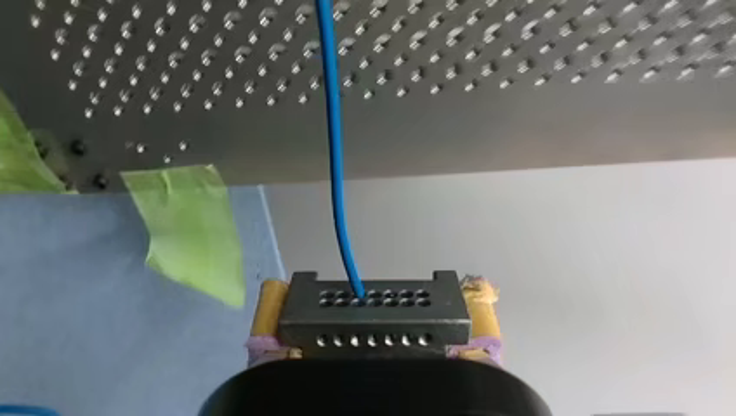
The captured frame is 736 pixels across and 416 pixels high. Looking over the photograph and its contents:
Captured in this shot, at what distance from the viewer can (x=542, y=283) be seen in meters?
0.448

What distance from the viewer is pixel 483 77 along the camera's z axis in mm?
301

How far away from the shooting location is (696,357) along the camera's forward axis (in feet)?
1.749

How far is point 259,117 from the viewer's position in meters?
0.327

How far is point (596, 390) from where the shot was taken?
1.921 feet

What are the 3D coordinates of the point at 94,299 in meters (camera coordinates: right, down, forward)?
(-0.249, 0.069, 0.474)

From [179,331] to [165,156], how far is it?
211mm

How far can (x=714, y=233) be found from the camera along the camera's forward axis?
0.395m

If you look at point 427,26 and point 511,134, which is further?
point 511,134

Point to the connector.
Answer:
[374, 314]

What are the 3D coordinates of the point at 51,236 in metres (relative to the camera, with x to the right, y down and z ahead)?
(-0.262, 0.011, 0.431)

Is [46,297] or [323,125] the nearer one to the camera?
[323,125]

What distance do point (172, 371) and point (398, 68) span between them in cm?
39.2

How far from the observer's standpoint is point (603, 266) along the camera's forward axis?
1.400 ft

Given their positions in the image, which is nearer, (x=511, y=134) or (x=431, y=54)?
(x=431, y=54)

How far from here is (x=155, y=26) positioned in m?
0.289

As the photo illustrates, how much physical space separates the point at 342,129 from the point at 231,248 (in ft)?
0.432

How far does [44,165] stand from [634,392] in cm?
61.0
